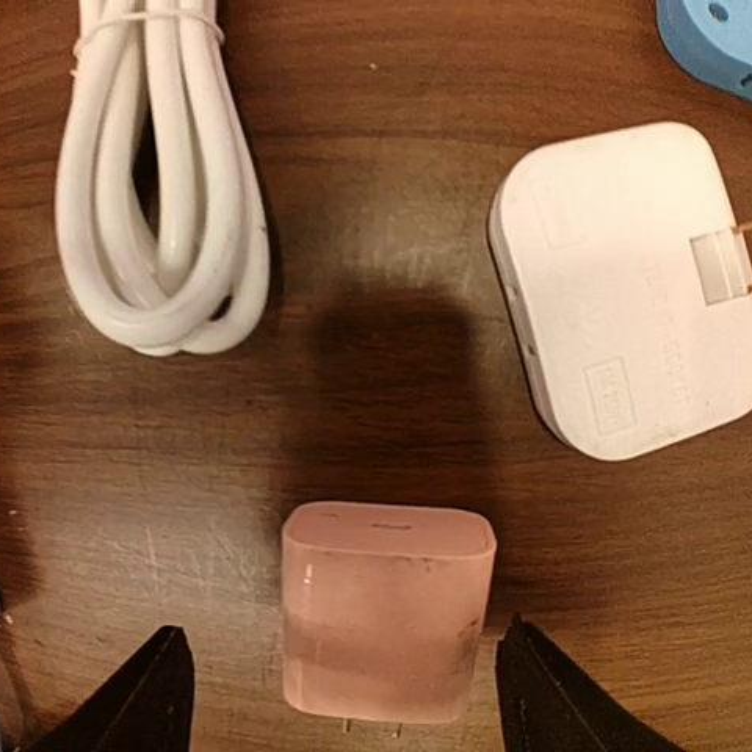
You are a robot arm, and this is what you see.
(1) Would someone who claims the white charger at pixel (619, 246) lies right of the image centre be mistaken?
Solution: No.
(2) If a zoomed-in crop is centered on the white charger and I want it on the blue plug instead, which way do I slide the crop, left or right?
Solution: Right.
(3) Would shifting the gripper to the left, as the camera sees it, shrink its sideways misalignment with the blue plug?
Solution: No.
